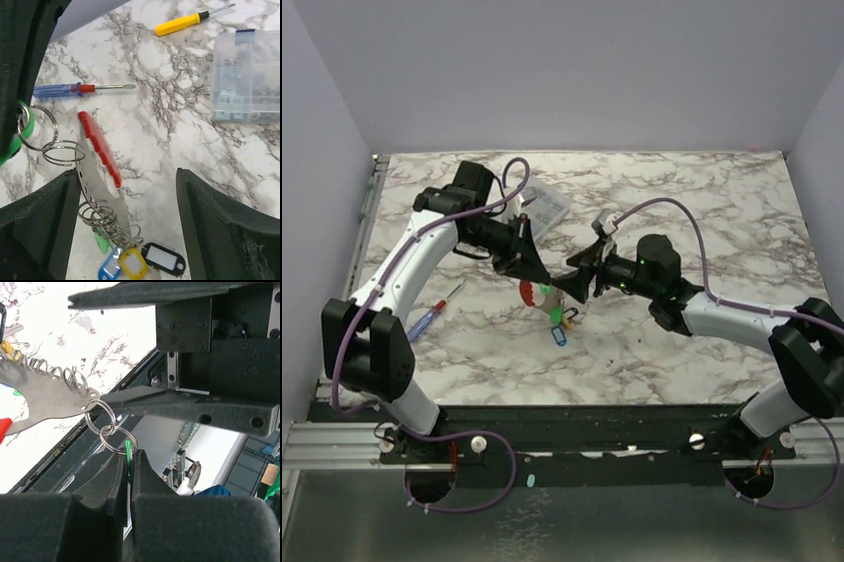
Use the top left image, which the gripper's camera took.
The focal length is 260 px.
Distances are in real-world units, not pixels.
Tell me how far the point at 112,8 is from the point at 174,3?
175mm

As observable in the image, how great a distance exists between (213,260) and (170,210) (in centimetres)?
22.8

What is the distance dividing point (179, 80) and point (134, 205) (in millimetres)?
209

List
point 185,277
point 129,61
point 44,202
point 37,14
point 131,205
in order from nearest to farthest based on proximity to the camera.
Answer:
point 44,202 < point 37,14 < point 185,277 < point 131,205 < point 129,61

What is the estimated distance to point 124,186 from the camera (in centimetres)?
33.1

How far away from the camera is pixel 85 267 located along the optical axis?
0.944ft

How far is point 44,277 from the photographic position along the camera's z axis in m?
0.090

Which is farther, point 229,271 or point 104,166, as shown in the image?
point 104,166

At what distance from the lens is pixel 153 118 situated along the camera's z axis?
0.378m

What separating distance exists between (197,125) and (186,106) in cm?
3.8

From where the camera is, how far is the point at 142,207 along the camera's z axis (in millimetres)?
310

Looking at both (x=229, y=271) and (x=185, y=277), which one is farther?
(x=185, y=277)

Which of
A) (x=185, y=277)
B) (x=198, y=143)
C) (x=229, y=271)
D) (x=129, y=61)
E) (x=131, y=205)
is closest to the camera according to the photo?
(x=229, y=271)

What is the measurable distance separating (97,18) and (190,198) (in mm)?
615

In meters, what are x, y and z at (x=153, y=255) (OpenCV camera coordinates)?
(0.015, 0.127, 0.277)

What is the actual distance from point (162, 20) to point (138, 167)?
0.319 m

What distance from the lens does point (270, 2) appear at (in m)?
0.455

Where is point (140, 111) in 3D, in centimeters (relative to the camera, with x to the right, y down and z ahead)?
(0.0, -4.3, 39.2)

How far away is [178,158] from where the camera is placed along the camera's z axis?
0.334m

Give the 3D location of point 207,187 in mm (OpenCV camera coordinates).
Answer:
(29, 21, 109)

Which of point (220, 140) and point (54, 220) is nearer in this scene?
point (54, 220)

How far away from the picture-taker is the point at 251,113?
1.024 ft

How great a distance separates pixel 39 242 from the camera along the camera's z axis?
87 mm
